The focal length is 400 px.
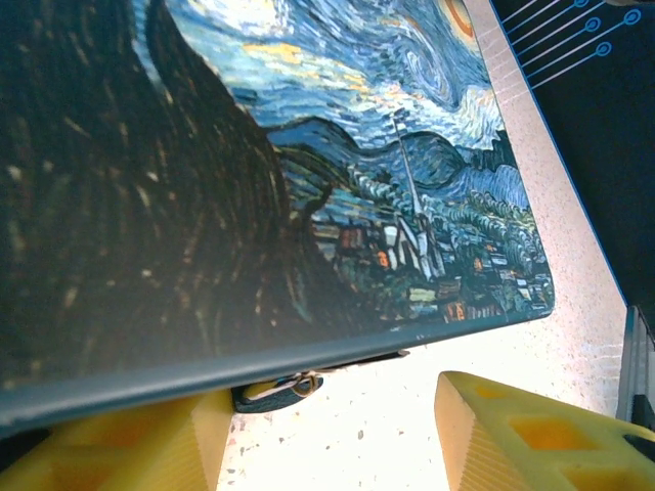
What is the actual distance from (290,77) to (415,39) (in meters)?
0.06

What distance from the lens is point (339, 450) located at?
5.55 inches

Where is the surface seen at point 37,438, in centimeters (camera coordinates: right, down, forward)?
(-4.5, 3.0, 6.1)

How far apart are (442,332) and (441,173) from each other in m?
0.04

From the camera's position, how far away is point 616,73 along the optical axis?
53.9 centimetres

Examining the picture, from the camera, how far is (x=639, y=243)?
0.58 m

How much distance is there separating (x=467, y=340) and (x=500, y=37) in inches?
18.84

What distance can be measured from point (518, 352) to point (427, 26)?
228mm

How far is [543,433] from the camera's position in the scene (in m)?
0.07

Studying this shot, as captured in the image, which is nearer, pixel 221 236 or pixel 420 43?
pixel 221 236

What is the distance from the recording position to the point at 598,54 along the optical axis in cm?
54.7

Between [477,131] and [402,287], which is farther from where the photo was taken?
[477,131]

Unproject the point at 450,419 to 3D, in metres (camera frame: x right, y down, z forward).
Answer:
(0.026, 0.037, 0.083)

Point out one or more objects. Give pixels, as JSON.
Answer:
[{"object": "tiny blue-teal padlock", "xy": [268, 393]}]

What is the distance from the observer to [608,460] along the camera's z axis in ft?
0.18

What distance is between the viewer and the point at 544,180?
1.495 ft

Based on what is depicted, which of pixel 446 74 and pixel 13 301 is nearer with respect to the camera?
pixel 13 301

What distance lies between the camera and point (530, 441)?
7.1 centimetres
